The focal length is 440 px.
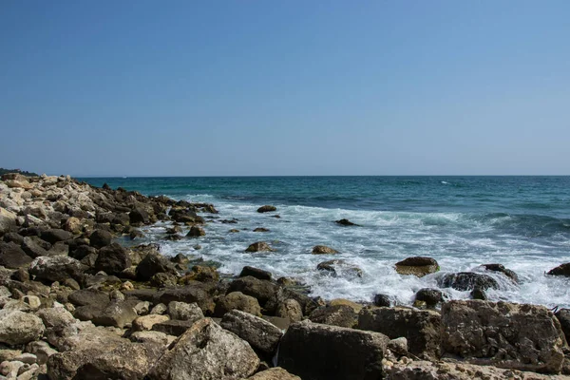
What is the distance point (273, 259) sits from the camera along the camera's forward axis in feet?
38.3

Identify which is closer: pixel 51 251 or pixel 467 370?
pixel 467 370

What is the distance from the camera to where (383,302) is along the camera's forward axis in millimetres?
7980

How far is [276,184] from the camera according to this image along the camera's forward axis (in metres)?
68.6

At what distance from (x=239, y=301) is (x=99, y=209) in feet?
51.2

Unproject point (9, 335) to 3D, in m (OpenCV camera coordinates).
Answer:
(-2.88, 1.53, 4.59)

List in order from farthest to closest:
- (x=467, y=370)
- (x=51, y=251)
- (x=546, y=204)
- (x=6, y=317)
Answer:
(x=546, y=204)
(x=51, y=251)
(x=6, y=317)
(x=467, y=370)

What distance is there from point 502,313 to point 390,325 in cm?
105

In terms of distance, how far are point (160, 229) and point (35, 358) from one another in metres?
13.2

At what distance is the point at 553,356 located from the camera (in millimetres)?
3391

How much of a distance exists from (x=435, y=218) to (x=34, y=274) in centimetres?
1747

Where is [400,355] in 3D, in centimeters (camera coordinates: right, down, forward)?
(96, 137, 363)

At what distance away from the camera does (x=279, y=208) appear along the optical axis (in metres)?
28.1

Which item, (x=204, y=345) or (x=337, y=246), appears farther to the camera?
(x=337, y=246)

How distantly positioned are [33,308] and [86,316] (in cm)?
80

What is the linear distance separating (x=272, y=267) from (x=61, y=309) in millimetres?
5876

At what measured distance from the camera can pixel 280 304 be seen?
680 centimetres

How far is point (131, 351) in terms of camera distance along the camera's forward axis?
3.65 metres

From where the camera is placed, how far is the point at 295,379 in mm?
3451

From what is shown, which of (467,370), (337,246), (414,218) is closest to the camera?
(467,370)

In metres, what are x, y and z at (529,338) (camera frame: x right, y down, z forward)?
(1.96, 1.19, 3.50)

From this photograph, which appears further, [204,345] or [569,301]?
[569,301]

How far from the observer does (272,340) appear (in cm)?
420
